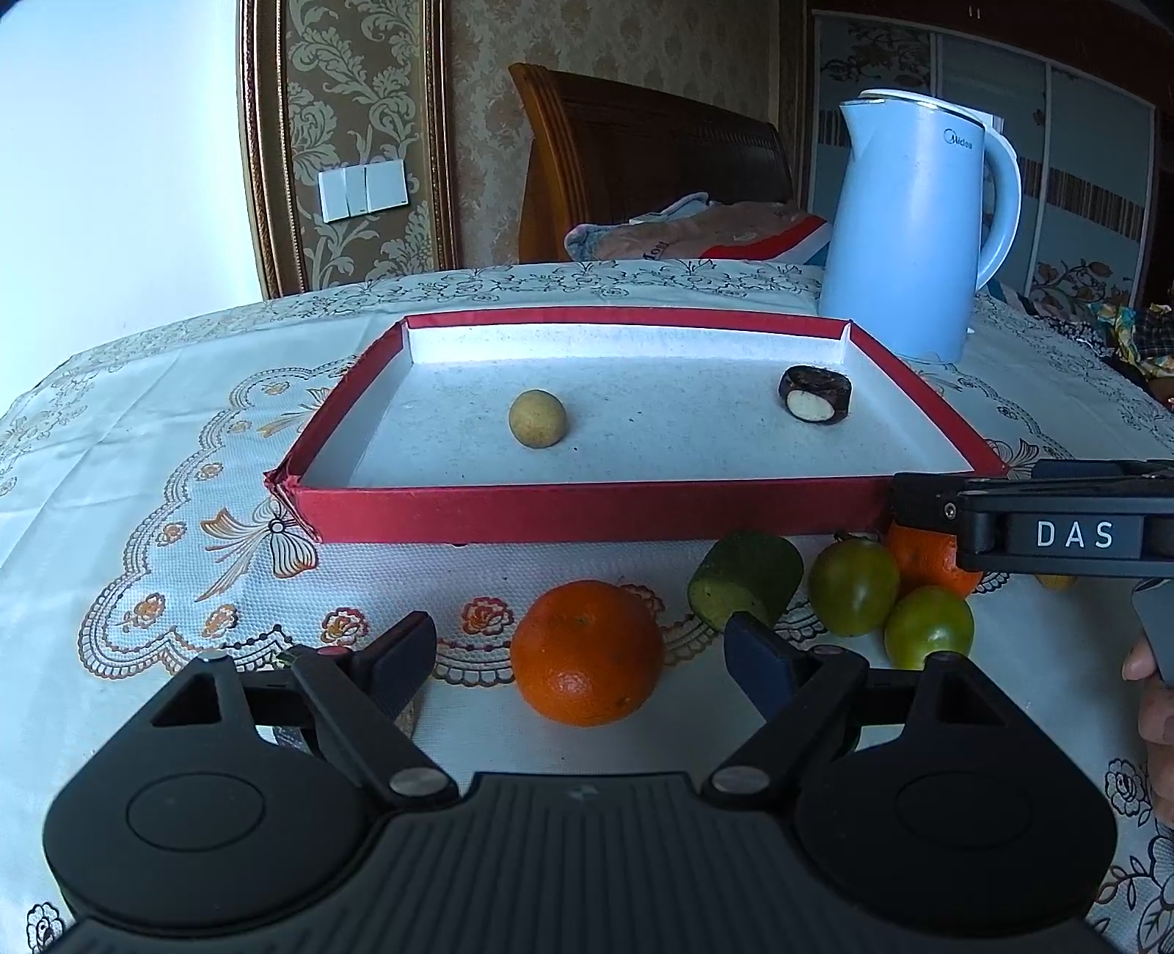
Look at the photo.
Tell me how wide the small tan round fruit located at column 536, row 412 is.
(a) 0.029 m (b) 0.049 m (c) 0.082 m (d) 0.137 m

a

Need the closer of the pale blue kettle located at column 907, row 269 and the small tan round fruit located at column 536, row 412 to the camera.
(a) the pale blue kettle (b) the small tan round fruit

b

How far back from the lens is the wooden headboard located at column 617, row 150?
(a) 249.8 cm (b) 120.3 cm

b

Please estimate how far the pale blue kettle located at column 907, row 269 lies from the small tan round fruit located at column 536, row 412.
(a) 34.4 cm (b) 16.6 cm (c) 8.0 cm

a

